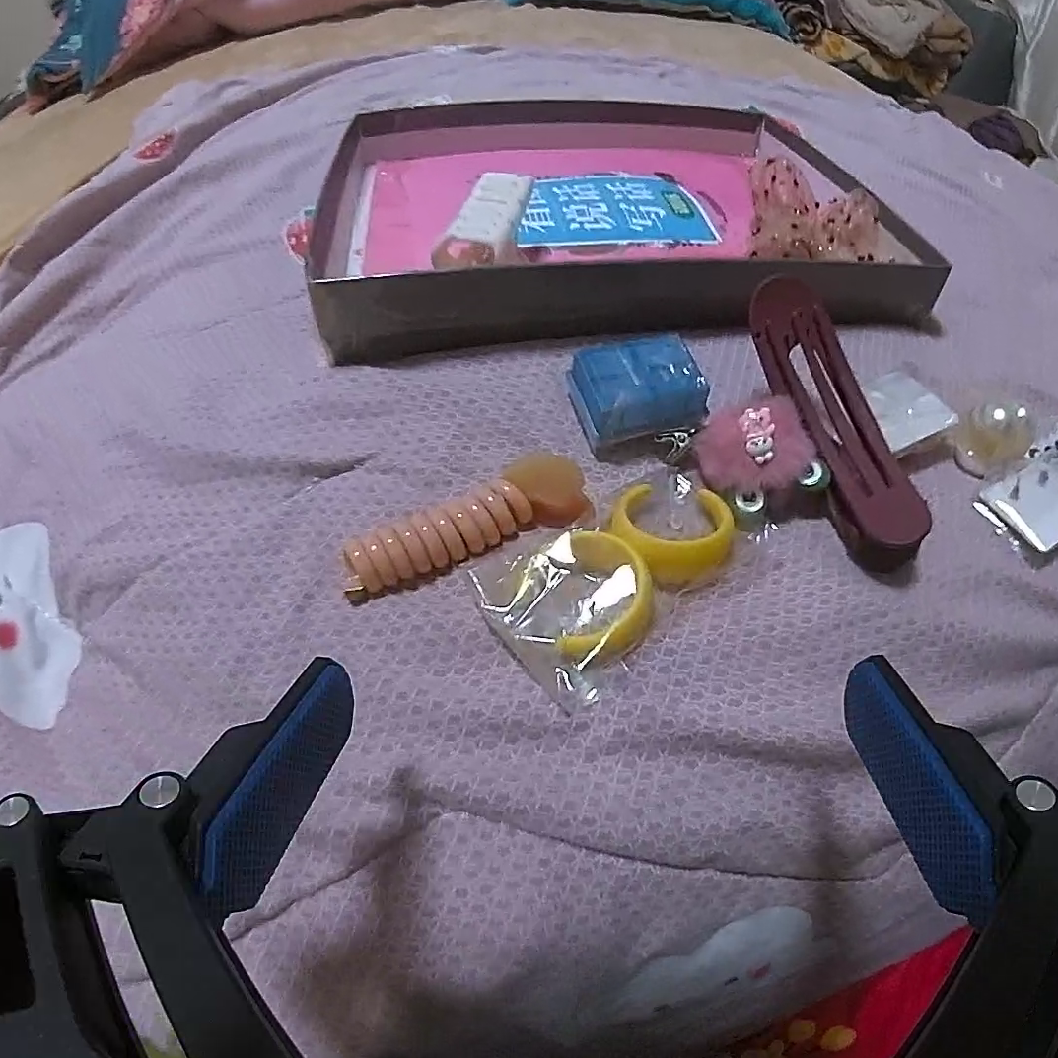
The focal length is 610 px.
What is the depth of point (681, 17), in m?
0.96
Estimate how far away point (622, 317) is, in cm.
24.0
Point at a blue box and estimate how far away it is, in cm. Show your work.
Position in the image: (647, 385)
Edge pixels: (573, 406), (700, 372)
Size in the image = sqrt((700 - 573)^2 + (406 - 372)^2) = 131 px
Actual size ≈ 4.6 cm
Depth = focal length * actual size / size in the image = 610 * 4.6 / 131 = 21.4 cm
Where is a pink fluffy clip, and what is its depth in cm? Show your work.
Position in the image: (756, 447)
Edge pixels: (740, 408), (768, 491)
Size in the image = sqrt((768 - 740)^2 + (491 - 408)^2) = 88 px
Actual size ≈ 2.8 cm
Depth = focal length * actual size / size in the image = 610 * 2.8 / 88 = 19.4 cm
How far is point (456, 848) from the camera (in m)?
0.13
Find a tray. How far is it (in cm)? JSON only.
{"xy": [395, 314], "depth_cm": 21.2}
